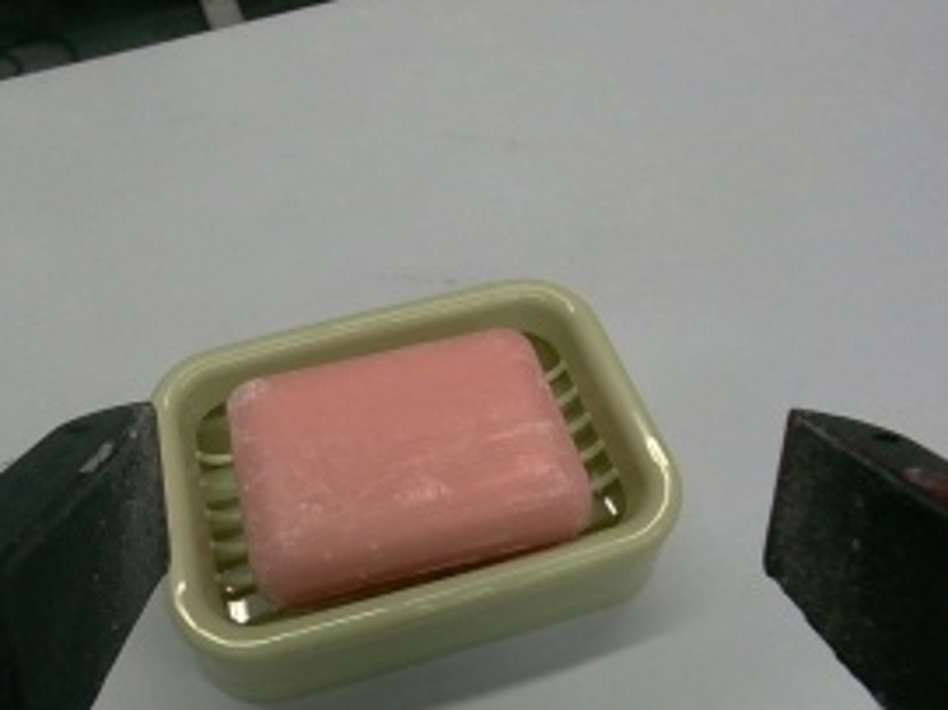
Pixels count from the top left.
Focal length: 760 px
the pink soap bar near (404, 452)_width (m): 0.053
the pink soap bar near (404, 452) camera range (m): 0.171
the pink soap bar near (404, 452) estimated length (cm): 7.4
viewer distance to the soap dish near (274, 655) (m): 0.164
